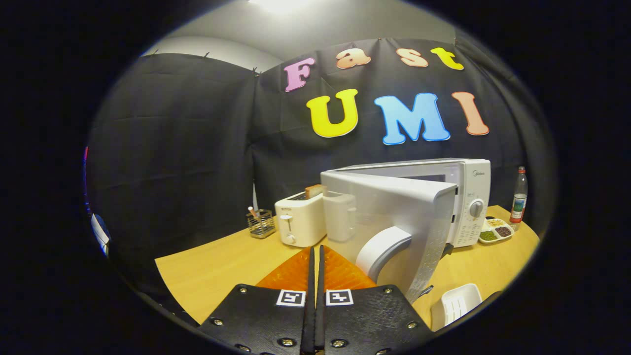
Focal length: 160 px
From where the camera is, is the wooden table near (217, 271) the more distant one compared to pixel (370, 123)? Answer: Nope
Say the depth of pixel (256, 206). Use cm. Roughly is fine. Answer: Around 103 centimeters
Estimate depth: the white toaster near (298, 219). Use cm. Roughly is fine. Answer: Around 42 centimeters
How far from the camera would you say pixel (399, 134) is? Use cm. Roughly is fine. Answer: Around 67 centimeters
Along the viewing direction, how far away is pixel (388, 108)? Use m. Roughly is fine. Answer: Around 0.67 meters
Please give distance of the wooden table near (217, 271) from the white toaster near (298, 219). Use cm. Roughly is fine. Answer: Around 30 centimeters
